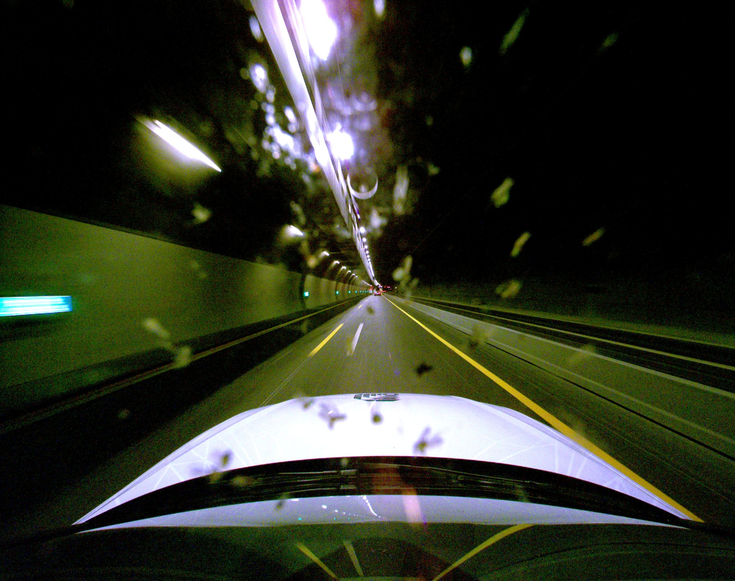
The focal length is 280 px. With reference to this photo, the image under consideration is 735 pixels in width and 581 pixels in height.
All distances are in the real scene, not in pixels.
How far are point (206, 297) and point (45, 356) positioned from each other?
524 centimetres

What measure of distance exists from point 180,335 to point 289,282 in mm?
11647

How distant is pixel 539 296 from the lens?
17.6m

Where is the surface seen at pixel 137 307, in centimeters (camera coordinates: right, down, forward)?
(-616, 47, 721)

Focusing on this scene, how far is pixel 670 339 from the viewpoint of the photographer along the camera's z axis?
25.6ft

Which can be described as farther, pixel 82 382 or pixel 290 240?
pixel 290 240

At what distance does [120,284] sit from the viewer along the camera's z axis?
22.1 ft

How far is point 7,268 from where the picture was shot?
467cm

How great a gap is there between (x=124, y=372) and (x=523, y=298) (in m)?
21.1

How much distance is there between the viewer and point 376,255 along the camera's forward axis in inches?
2006

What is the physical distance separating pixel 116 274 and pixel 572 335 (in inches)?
499

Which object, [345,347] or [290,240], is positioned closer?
[345,347]

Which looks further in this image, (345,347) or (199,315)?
(199,315)

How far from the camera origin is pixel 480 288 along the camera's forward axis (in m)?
27.7

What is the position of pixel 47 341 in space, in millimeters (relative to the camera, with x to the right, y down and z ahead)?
(-6093, 968, 5147)

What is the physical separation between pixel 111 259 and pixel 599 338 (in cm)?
1309

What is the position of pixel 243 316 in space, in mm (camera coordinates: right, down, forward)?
(-5970, 1251, 12719)

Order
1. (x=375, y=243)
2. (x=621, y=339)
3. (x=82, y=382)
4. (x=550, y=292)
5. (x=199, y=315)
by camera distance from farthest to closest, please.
(x=375, y=243) > (x=550, y=292) > (x=199, y=315) > (x=621, y=339) > (x=82, y=382)

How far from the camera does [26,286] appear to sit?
16.2 ft

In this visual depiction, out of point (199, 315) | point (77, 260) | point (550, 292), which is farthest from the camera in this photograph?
point (550, 292)

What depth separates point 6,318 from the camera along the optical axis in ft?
15.3

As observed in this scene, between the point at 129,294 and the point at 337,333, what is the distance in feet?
19.2

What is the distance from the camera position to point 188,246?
8.90 m
